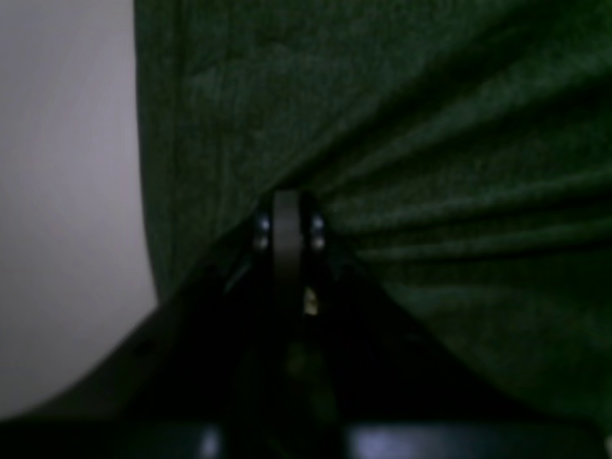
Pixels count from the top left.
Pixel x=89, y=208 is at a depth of 12.3 cm.
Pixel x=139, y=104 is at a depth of 11.9 cm.
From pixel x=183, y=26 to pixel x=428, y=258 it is 11.1 cm.
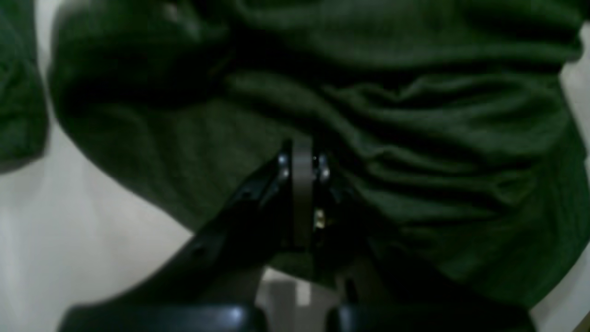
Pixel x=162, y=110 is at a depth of 11.7 cm.
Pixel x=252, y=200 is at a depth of 8.1 cm.
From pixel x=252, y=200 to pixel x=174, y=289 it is 3.4 cm.
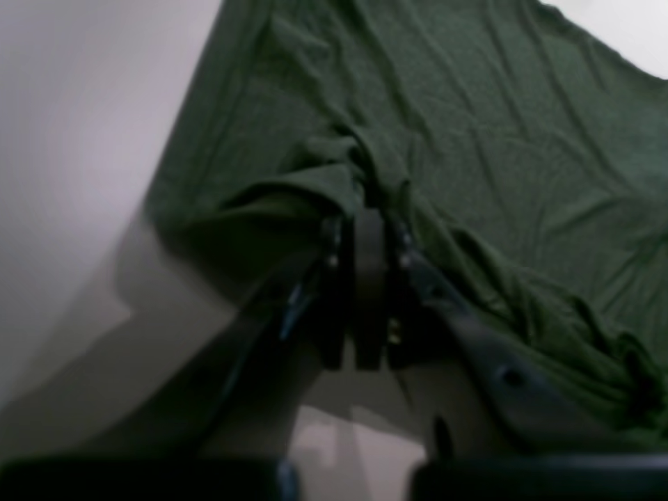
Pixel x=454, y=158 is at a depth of 30.4 cm.
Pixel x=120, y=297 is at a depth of 21.0 cm.
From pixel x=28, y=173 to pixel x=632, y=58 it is 56.7 cm.
